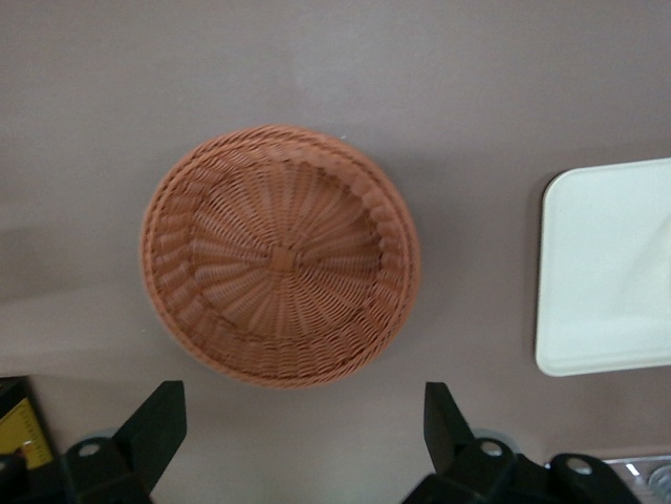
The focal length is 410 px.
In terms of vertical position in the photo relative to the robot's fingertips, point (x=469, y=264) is further up.
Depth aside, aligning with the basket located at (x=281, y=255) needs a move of 5.1cm left and 0.4cm up.
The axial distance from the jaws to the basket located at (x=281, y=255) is 30.4cm.
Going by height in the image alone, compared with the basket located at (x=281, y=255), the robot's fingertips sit lower.
